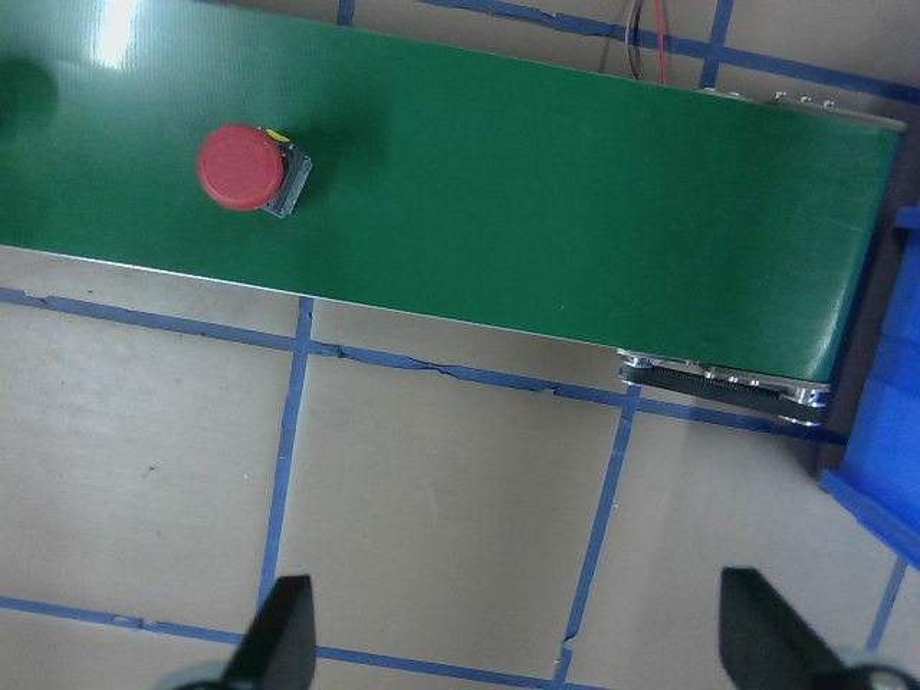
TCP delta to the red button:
121 mm to the left; 123 mm up; 182 mm forward
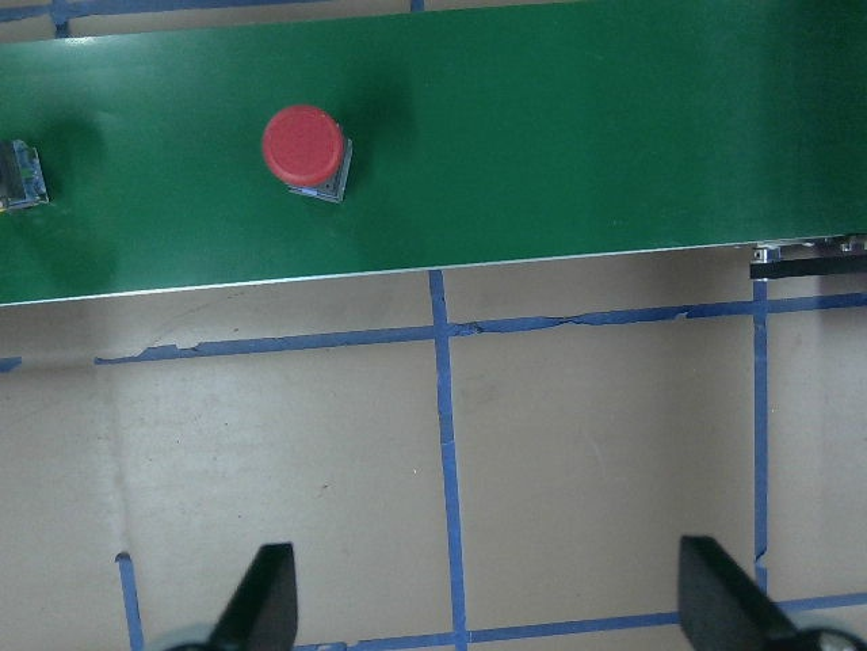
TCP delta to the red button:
79 mm to the left; 130 mm up; 167 mm forward
